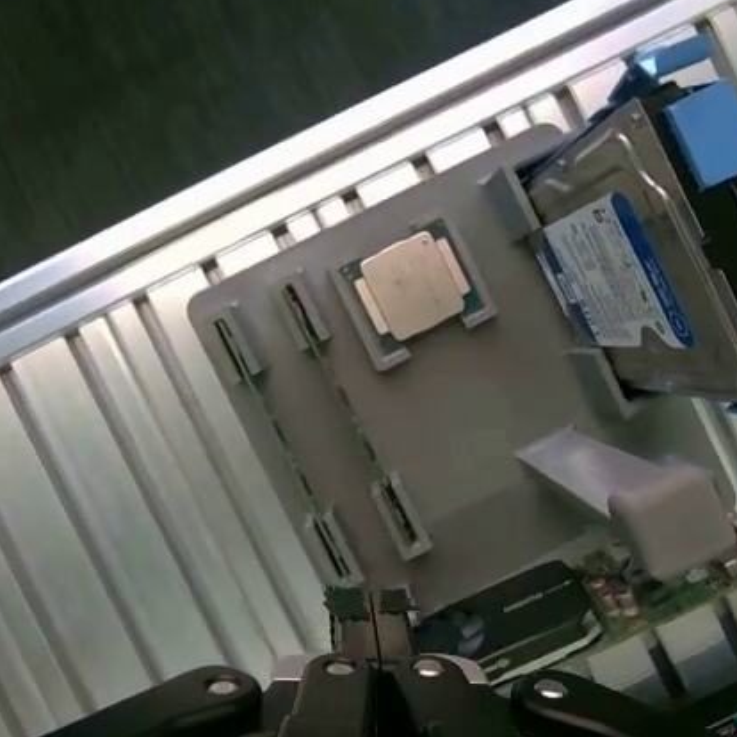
Operator: Printed on a clear overhead transparency and flipped over, which side of the boxy silver hard drive would the small square processor chip at 413,285 show up on, left or right?
Robot: right
Operator: Suppose someone stood far beyond both objects, looking straight back toward the camera. Which would be farther from them, the boxy silver hard drive or the small square processor chip at 413,285?
Robot: the boxy silver hard drive
Operator: To tow the boxy silver hard drive closer to the centre of the photo, which side of it should the rope be tied to, right or left?
Robot: left
Operator: If the small square processor chip at 413,285 and the boxy silver hard drive swapped places, would the small square processor chip at 413,285 look smaller to the camera afterward?
Robot: no
